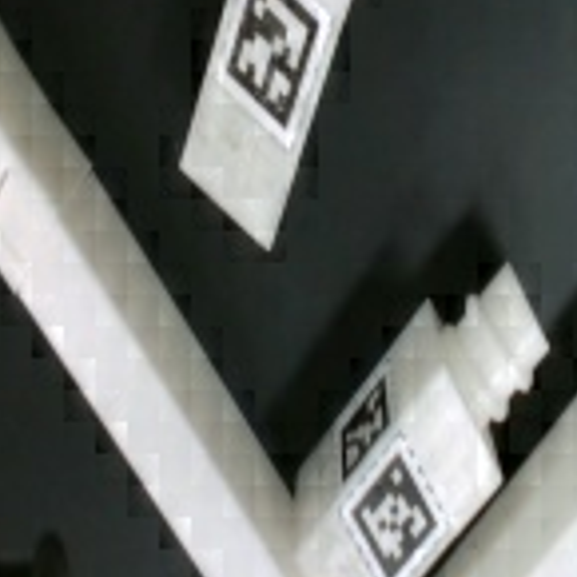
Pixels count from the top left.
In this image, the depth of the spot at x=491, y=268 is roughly 0.217 m.
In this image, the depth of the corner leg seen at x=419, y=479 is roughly 0.202 m.
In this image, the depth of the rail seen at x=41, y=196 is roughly 0.191 m.
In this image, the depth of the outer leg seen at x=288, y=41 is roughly 0.176 m.
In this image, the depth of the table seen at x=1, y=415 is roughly 0.240 m.
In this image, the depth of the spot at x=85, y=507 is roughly 0.247 m.
